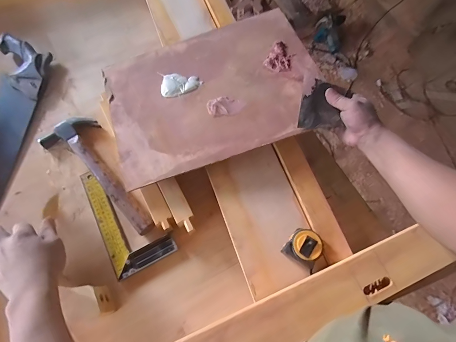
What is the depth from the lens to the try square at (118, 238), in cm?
59.6
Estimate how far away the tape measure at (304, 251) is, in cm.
50.4
